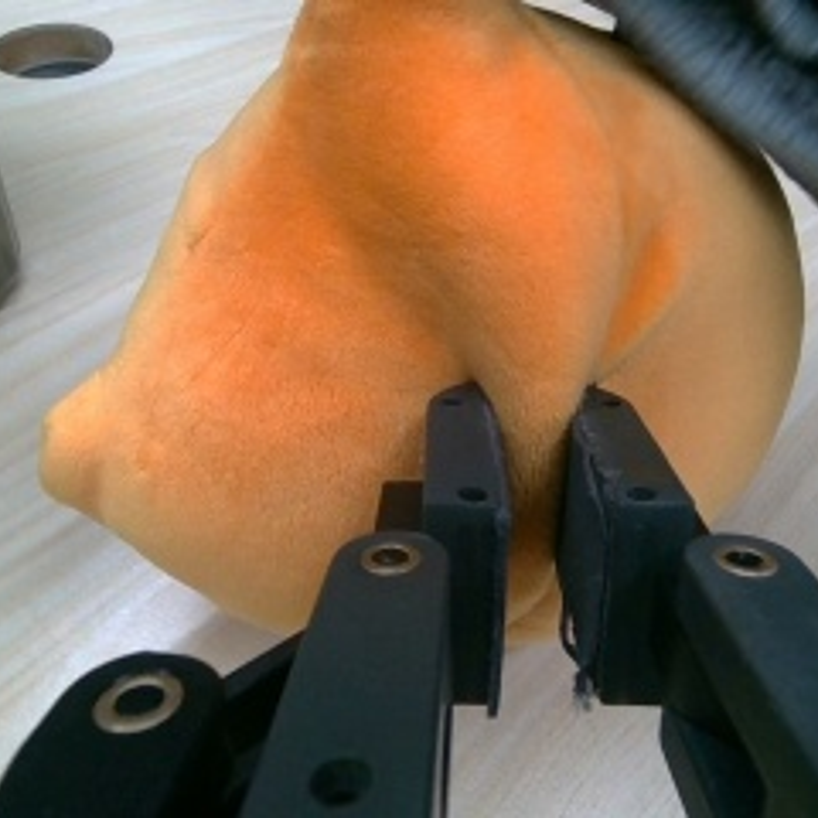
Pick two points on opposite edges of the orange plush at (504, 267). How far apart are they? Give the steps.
True size ≈ 9.7 cm
Endpoints: (288, 628), (630, 58)
Size in pixels = sqrt((630 - 288)^2 + (628 - 58)^2) = 665 px
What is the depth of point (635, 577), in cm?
7.6
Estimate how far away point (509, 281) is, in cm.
8.9
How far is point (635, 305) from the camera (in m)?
0.10
